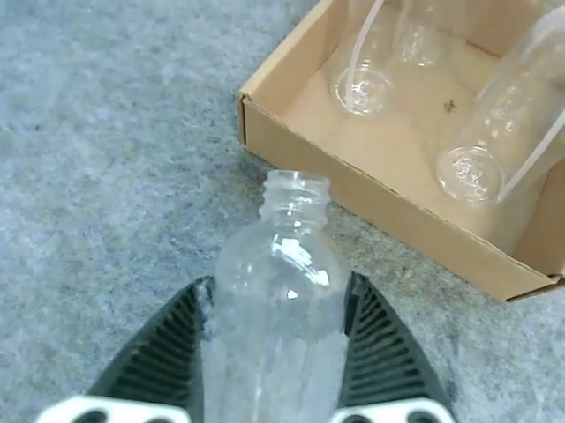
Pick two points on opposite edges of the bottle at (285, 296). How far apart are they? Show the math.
True size: about 3.9 cm
Edges: (214, 296), (344, 297)
Size in the image = sqrt((344 - 214)^2 + (297 - 296)^2) = 130 px
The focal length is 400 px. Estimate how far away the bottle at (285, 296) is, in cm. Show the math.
Distance from the camera = focal length * true size / size in the image = 400 * 3.9 / 130 = 12.0 cm
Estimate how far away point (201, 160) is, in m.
0.204
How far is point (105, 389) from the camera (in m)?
0.073
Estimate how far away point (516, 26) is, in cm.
23.0
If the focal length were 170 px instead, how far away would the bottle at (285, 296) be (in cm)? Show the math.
Distance from the camera = focal length * true size / size in the image = 170 * 3.9 / 130 = 5.1 cm
